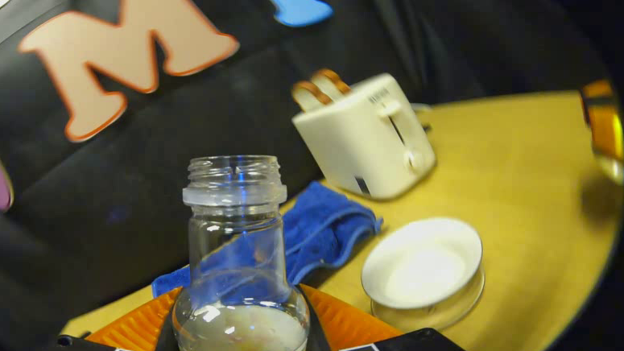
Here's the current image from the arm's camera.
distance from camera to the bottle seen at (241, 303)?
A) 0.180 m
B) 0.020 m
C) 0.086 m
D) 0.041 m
C)
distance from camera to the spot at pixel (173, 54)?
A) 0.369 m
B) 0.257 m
A)
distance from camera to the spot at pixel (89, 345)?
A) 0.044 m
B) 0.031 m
A)
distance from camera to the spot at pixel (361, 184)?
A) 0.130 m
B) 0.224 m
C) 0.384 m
C)
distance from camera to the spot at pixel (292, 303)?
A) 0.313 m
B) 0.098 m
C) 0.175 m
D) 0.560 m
B)
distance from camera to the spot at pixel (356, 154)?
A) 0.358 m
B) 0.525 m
A)
